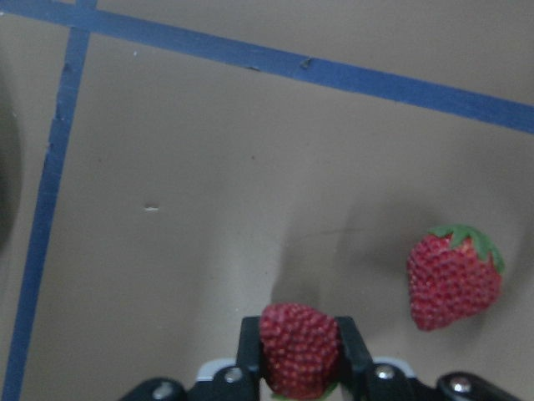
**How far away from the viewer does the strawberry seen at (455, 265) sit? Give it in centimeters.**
12.8 cm

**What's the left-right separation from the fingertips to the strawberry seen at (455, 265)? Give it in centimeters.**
5.0 cm right

